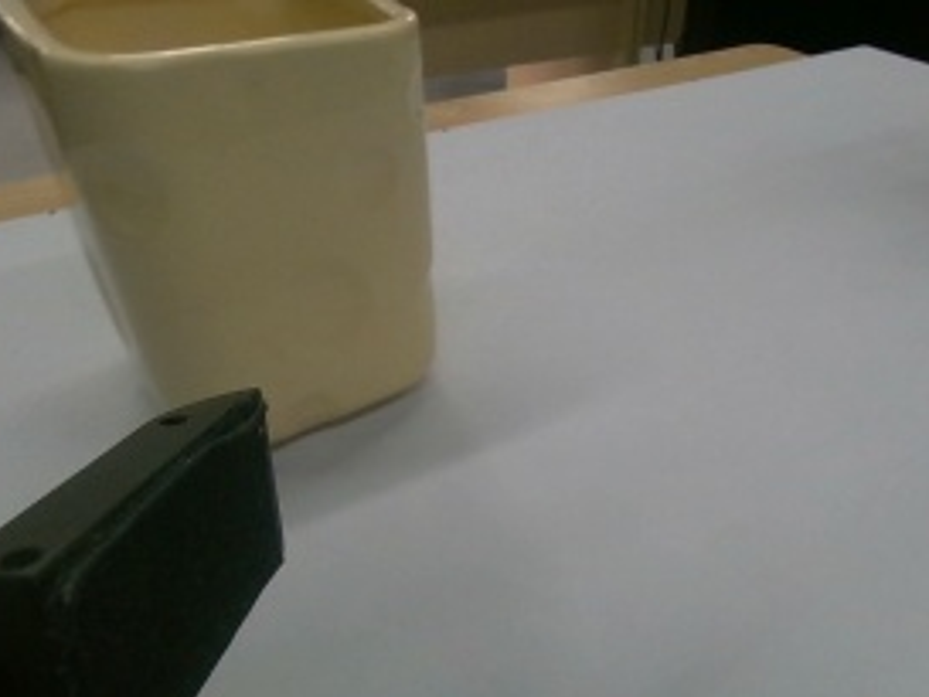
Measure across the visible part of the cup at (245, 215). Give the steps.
Physical span ≈ 8.3 cm
Opposite edges: (79, 223), (426, 207)
Span in the image = √((426 - 79)² + (223 - 207)²) = 347 px
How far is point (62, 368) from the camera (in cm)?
24.7
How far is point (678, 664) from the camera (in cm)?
17.4
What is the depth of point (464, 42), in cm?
165.0
